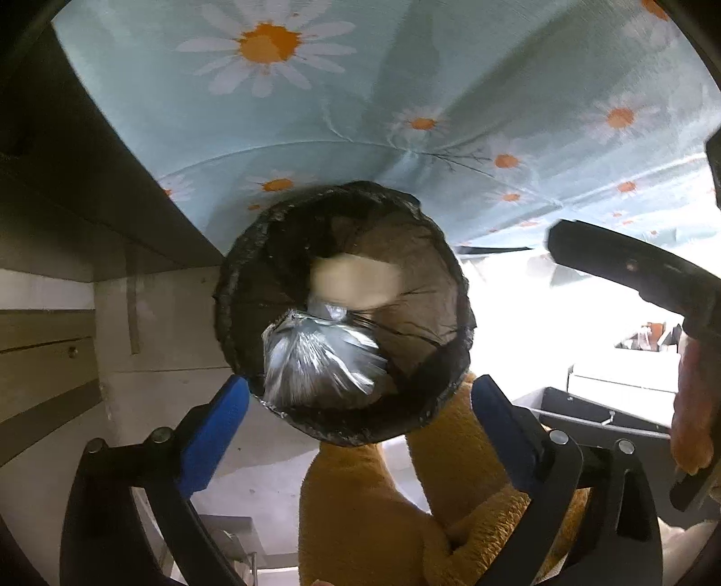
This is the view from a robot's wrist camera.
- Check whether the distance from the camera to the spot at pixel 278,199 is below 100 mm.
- no
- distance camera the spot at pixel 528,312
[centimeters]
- 102.3 cm
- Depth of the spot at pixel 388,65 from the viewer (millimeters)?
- 88 mm
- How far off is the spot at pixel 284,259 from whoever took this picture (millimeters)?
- 269 mm
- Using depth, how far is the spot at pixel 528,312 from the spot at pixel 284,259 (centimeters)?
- 108.7 cm
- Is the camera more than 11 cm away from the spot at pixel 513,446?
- no
